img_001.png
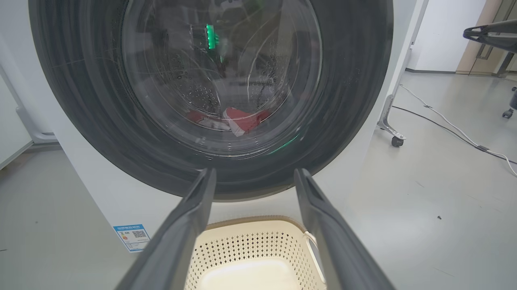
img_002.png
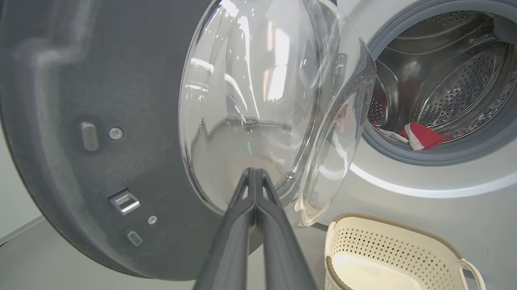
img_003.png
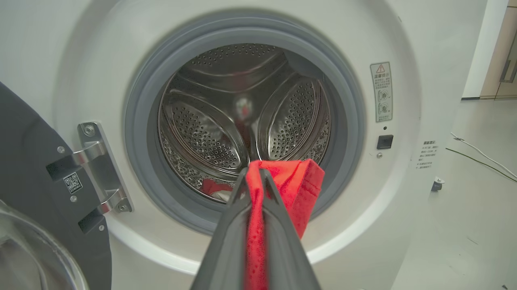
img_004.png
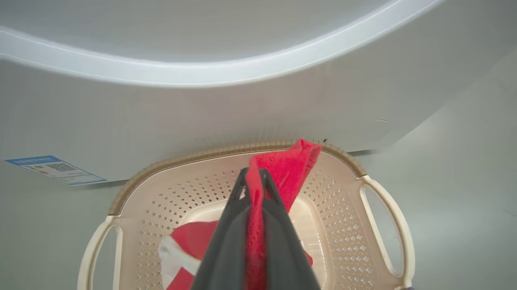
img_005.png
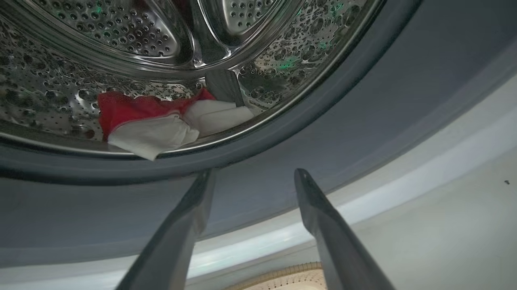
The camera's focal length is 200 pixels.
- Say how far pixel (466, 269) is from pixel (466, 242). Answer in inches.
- 2.2 inches.
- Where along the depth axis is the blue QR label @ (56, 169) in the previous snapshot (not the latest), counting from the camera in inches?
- 9.8 inches.
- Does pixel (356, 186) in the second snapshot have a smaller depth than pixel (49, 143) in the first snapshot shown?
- Yes.
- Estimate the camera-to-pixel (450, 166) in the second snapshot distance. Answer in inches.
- 15.1 inches.
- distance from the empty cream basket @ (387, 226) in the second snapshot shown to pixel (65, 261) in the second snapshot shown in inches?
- 33.3 inches.
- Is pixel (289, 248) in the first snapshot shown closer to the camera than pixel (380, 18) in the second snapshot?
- No.
